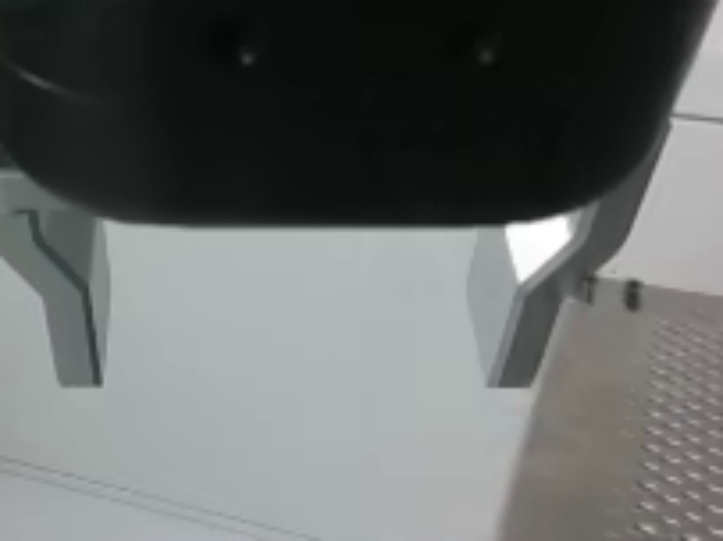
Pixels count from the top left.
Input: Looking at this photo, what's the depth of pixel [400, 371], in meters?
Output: 1.409 m.
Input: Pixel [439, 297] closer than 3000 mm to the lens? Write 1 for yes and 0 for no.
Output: 1
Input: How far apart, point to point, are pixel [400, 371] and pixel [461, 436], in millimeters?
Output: 114 mm.
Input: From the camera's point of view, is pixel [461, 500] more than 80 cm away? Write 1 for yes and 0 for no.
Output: 1
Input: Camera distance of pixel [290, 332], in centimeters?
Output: 143.3 cm.
